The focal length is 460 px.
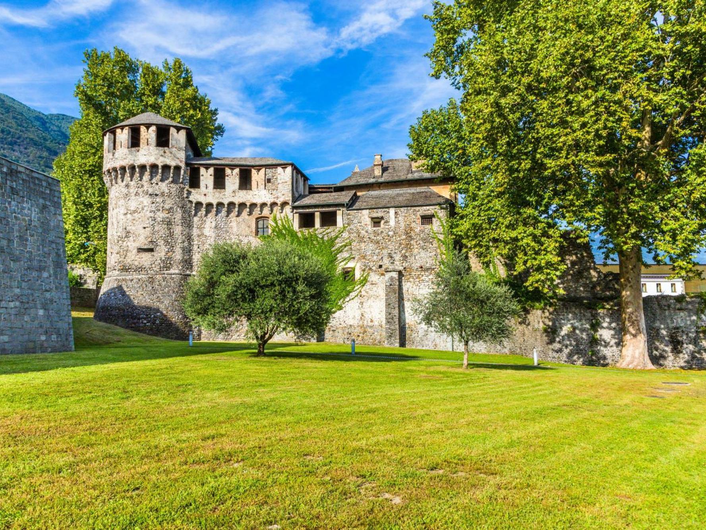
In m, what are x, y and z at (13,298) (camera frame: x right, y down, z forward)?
(-13.87, 1.36, 18.67)

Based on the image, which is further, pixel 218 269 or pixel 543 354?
pixel 543 354

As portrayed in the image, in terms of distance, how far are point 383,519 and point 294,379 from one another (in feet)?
32.0

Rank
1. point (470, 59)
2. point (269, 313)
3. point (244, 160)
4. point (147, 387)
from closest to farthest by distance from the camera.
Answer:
point (147, 387) → point (269, 313) → point (470, 59) → point (244, 160)

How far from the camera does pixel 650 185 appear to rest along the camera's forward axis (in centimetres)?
2115

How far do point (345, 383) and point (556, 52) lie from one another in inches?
712

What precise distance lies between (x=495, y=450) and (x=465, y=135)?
25087 millimetres

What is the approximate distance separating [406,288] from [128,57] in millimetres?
30368

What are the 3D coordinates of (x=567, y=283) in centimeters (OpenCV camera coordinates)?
(1343, 115, 2865)

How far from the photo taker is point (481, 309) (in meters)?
20.0

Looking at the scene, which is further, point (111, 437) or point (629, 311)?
point (629, 311)

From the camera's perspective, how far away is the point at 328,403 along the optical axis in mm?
10344

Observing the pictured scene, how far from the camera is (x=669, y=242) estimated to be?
20302 mm

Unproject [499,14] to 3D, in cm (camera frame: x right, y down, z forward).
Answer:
(917, -1571, 2863)

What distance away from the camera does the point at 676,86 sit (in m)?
21.2

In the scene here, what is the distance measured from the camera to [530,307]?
29.3 meters

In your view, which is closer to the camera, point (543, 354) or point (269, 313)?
point (269, 313)

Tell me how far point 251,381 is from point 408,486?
8547mm

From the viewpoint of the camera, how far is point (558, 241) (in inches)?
911

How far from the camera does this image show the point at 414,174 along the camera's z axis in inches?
1521

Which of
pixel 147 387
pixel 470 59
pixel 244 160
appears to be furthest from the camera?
pixel 244 160

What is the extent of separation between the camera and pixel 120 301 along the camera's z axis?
33.8m

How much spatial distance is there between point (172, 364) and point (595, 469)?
1447 centimetres
